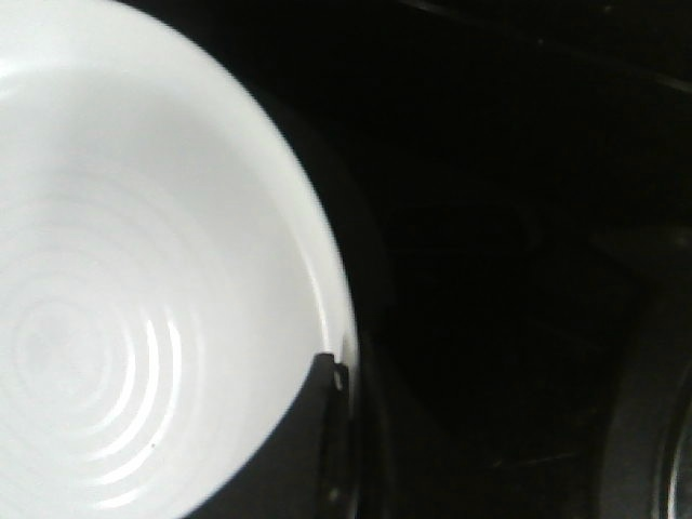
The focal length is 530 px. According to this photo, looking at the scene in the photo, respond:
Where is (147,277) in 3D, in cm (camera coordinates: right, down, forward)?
(-5.4, 0.8, 14.8)

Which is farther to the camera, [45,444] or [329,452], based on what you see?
[45,444]

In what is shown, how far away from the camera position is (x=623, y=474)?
12.3 cm

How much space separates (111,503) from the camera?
0.146 m

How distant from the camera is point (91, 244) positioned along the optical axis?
0.489ft

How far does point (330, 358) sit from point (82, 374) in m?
0.086

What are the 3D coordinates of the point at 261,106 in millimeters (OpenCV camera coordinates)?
(-25, -44, 167)

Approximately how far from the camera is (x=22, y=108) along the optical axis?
0.149m

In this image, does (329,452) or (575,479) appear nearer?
(329,452)

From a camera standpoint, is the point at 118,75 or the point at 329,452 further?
the point at 118,75

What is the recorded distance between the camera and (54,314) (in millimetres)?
150

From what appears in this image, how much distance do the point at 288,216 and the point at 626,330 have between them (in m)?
0.092

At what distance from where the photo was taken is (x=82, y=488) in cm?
14.9

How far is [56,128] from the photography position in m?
0.149

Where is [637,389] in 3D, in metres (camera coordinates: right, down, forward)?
(0.068, 0.033, 0.124)

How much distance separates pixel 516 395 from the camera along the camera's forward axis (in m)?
0.148

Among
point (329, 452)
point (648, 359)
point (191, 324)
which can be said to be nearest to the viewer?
point (329, 452)

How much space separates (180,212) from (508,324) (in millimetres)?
96

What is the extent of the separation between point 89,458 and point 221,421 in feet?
0.136

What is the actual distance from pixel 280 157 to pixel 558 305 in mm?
85

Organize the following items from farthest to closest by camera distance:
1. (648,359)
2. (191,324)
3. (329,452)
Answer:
(191,324) → (648,359) → (329,452)

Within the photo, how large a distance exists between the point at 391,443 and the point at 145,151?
10.8 cm

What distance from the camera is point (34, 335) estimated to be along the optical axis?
15.1 cm
